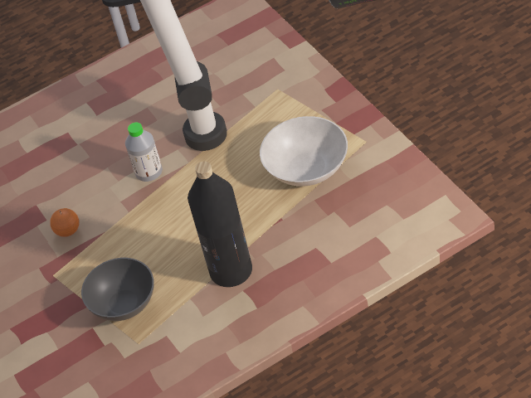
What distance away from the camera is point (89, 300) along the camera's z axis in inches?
104.82

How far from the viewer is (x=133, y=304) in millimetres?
2675

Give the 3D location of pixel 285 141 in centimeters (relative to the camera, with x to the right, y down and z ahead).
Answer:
(4.4, -12.4, 287.5)

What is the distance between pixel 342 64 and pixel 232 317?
1793mm

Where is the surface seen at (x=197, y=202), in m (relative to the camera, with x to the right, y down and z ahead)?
(-0.128, 0.007, 2.500)

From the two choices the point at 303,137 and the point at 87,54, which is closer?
the point at 303,137

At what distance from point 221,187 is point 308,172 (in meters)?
0.39

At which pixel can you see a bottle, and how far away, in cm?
(219, 227), 253.4 cm

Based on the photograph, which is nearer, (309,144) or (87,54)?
(309,144)

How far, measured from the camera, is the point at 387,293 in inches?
103.78

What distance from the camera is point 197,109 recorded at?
283.5 cm

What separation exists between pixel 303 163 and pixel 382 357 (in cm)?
86.1

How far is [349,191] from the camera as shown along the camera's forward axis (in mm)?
2790

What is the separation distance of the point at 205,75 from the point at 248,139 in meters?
0.19

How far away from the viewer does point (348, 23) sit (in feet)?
14.37

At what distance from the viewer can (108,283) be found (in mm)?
2704

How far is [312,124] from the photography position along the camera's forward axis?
2870 millimetres

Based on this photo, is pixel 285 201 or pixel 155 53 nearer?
pixel 285 201
